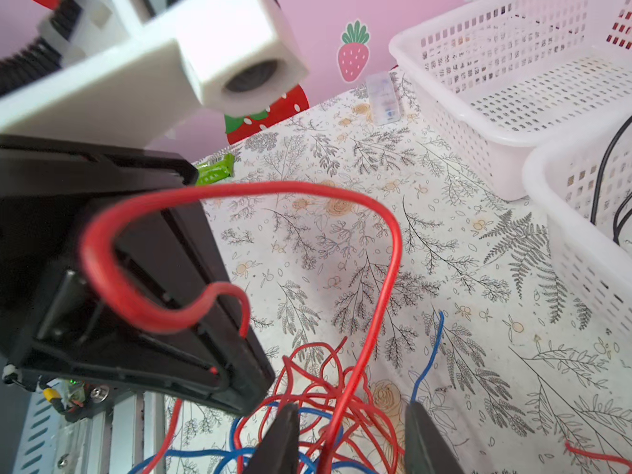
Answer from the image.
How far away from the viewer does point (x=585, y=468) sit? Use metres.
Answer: 0.179
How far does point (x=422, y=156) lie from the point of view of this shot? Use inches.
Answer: 15.9
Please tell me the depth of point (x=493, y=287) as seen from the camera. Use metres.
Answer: 0.268
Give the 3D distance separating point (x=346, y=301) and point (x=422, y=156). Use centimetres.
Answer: 21.5
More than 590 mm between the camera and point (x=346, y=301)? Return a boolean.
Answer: false
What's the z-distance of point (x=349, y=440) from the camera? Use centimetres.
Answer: 23.3
